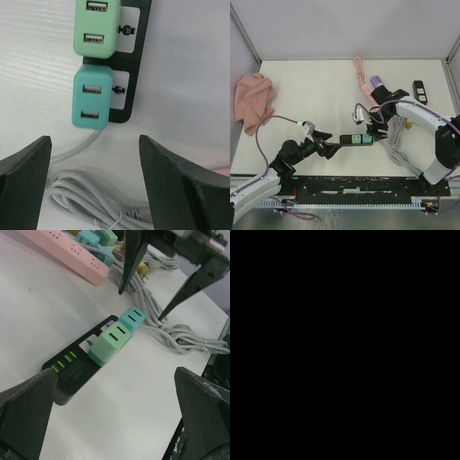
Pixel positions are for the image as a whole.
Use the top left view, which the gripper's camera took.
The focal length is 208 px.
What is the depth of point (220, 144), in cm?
21.8
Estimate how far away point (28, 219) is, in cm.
10.2
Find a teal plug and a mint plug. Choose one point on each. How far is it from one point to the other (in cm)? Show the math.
Teal plug: at (89, 95), depth ≈ 13.6 cm
Mint plug: at (95, 28), depth ≈ 12.1 cm
Difference in the image plane ≈ 3.8 cm
Depth difference = 13.6 − 12.1 = 1.5 cm
Straight-line distance = √(difference in the image plane² + depth difference²) = √(3.8² + 1.5²) = 4.1 cm
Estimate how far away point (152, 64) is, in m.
0.199
